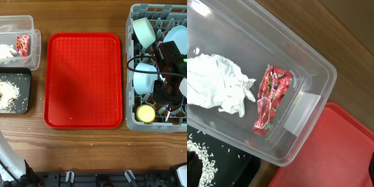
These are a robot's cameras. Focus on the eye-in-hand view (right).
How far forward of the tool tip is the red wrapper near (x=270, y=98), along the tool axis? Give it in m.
around 0.239 m

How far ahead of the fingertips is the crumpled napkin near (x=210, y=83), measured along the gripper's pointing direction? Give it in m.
around 0.202 m

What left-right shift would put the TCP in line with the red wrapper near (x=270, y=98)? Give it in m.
left by 0.026 m

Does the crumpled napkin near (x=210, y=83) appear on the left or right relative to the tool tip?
left

